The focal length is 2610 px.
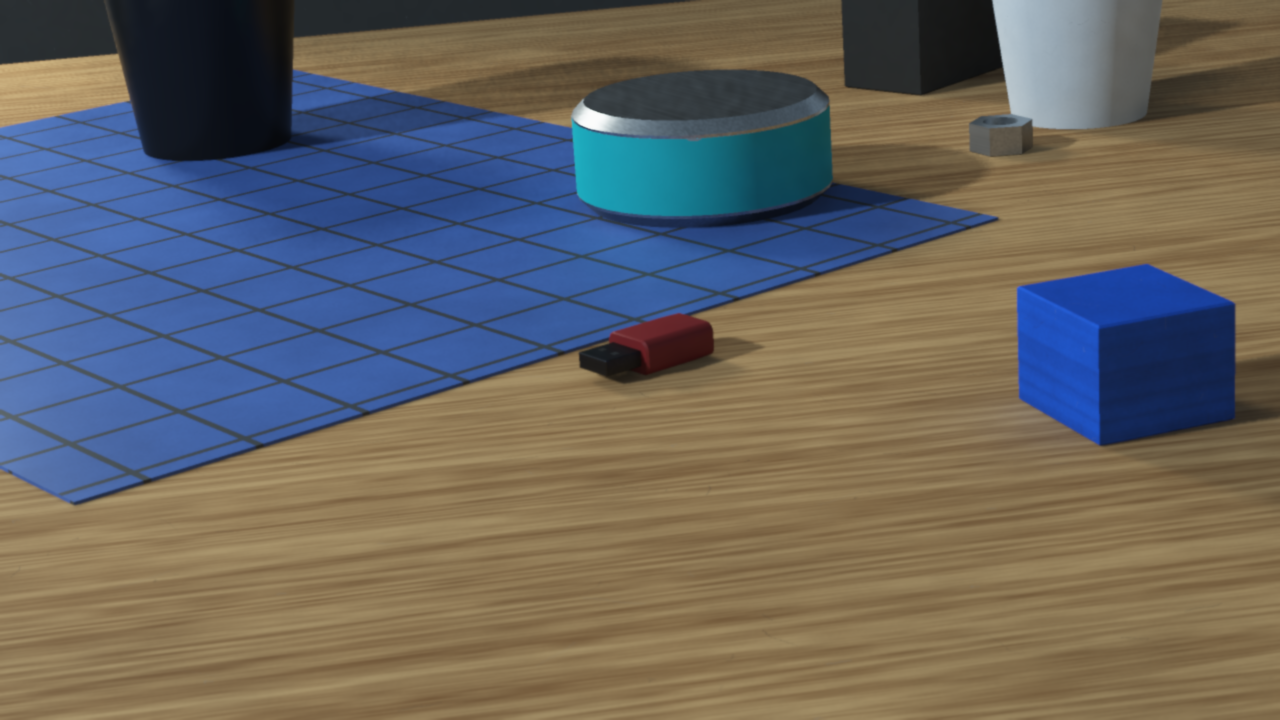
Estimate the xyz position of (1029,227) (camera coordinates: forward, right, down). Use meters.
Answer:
(0.809, 0.121, -0.041)

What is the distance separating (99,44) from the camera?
1.307 meters

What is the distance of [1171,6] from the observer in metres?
1.138

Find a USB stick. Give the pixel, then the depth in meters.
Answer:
(651, 346), 0.690 meters

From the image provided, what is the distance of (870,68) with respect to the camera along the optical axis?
1.010 m

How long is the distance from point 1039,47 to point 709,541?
0.396 metres

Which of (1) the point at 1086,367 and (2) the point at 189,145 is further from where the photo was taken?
(2) the point at 189,145

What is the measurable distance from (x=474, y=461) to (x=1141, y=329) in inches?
6.45

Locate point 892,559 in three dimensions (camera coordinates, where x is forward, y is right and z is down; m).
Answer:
(0.562, 0.054, 0.043)

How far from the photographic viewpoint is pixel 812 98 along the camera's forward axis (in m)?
0.842

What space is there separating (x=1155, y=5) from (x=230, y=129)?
1.113 ft

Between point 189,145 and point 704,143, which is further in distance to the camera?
point 189,145

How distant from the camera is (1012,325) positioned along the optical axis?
2.345ft

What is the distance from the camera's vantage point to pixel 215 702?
20.25 inches

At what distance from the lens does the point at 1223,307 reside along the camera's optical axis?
0.621 metres

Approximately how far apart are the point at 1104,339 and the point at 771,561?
0.344 feet

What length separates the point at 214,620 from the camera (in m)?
0.554

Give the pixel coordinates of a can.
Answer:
[702,148]
